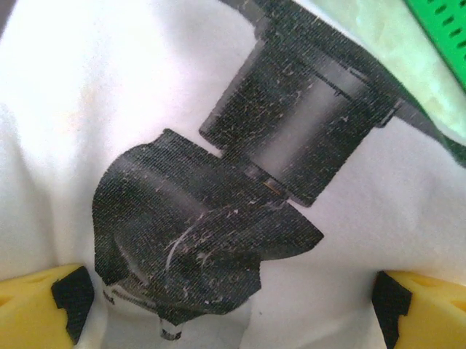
The lateral and vertical move bringing the gripper in line with the cloth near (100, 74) is 1.7 in left and 2.4 in up.
Along the gripper's pointing direction, the cloth lies ahead of the fingertips by 1.1 in.
